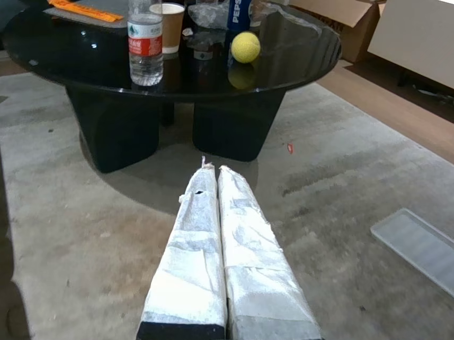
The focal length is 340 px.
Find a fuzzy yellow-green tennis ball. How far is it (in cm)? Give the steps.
Pixel: (245, 48)
Endpoints: (231, 47), (259, 47)
Apparent span = 259 − 231 = 28 px
Physical span ≈ 6.4 cm
Distance from the camera = focal length × physical span ÷ apparent span = 340 × 6.4 ÷ 28 = 77.7 cm
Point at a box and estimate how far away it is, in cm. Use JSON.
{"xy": [350, 16], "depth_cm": 187.9}
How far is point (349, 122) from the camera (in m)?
1.473
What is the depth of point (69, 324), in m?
0.769
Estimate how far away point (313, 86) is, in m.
1.720
